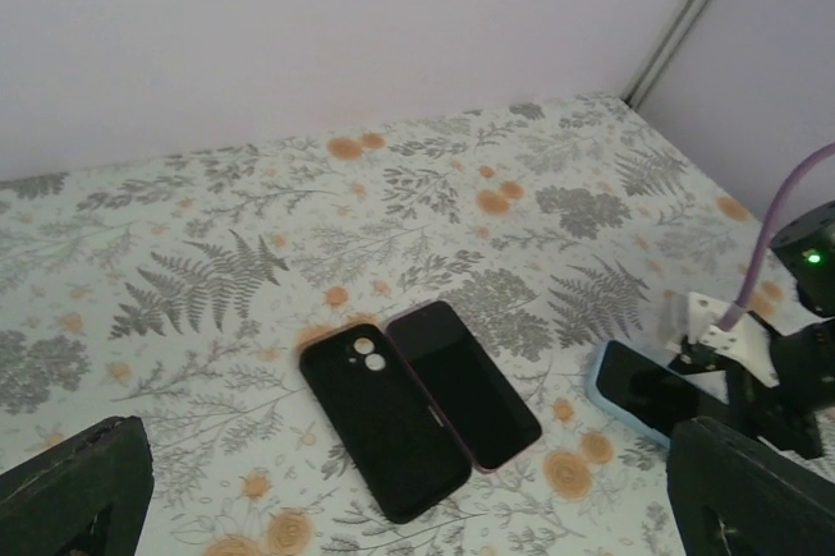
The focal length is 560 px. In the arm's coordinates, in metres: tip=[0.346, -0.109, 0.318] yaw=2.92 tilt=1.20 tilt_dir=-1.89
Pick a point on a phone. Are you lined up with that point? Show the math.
Phone: at (490, 418)
Spot straight below the gripper: below the image
Gap right in the image ≈ 0.139 m
Gap up in the image ≈ 0.165 m
Image right, in the arm's axes = (cos(yaw), sin(yaw)) = (cos(2.92), sin(2.92)) = (-0.976, 0.220)
Image up, in the arm's axes = (-sin(yaw), cos(yaw)) = (-0.220, -0.976)
Move = gap right × image right + gap up × image up = 0.139 × (-0.976, 0.220) + 0.165 × (-0.220, -0.976) = (-0.172, -0.130) m
Goal = tip + move = (0.346, -0.109) + (-0.172, -0.130) = (0.174, -0.239) m
Length of the move = √((-0.172)² + (-0.130)²) = 0.216 m
Lined up (within 0.02 m)? 0.216 ≥ 0.02, so no
